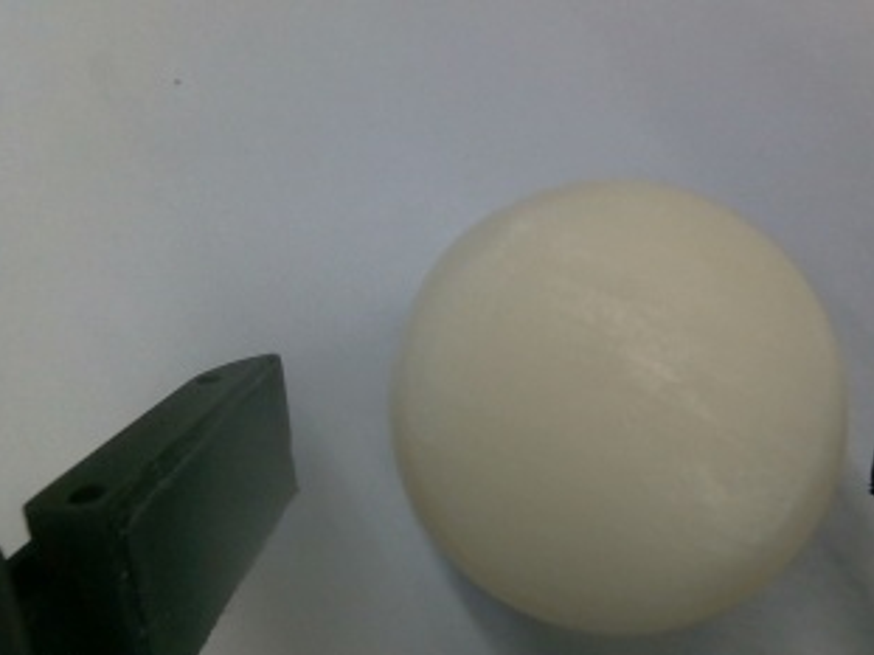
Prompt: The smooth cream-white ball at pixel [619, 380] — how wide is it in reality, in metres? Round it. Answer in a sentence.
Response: To fit around the smooth cream-white ball at pixel [619, 380], the fingers should spread 0.06 metres.

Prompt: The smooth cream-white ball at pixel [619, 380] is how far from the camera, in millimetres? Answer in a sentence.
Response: Seen from the camera, the smooth cream-white ball at pixel [619, 380] lies at a depth of 84 millimetres.

